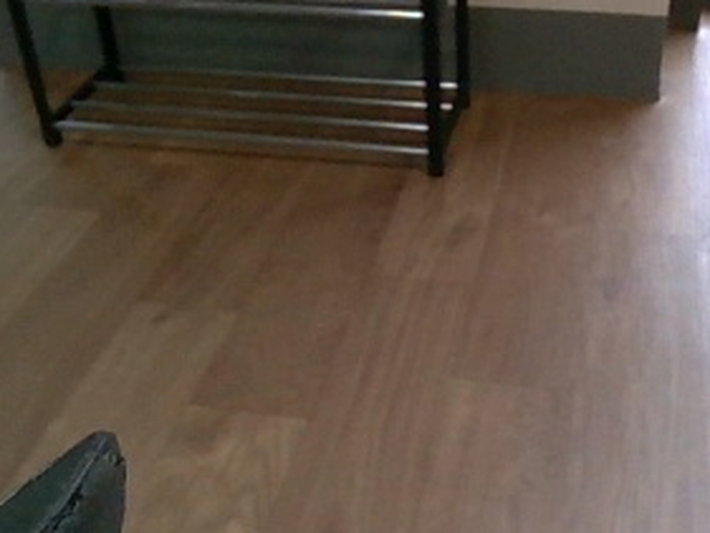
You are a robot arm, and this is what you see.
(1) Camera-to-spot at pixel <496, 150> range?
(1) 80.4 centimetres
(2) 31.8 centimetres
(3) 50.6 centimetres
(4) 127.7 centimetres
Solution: 4
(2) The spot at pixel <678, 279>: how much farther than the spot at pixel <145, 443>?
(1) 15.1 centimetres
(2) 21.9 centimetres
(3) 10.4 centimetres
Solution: 1
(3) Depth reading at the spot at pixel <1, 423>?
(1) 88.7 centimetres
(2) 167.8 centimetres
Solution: 1
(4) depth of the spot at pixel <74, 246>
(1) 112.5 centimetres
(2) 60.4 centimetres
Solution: 1
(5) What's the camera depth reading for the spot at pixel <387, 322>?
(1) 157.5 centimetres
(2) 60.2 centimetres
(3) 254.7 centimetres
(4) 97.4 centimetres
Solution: 4
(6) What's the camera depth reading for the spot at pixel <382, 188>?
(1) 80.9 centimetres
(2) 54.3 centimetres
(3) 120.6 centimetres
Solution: 3
